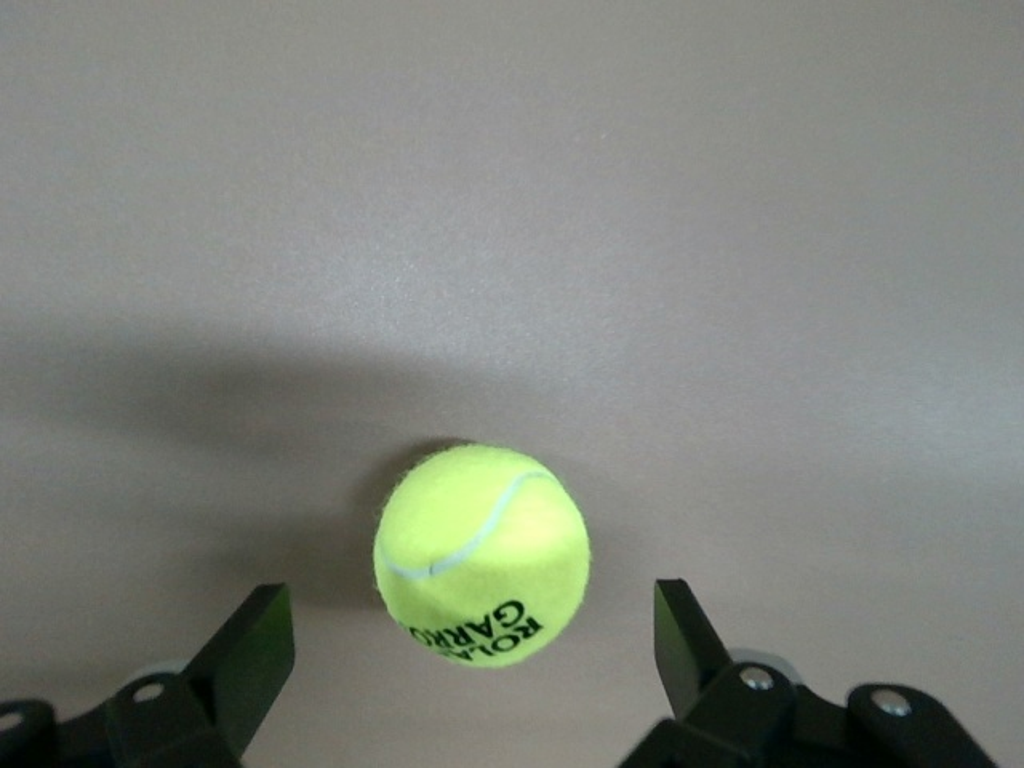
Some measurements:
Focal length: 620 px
The span of the tennis ball near (x=482, y=548) from edge to edge is 6.6 cm.
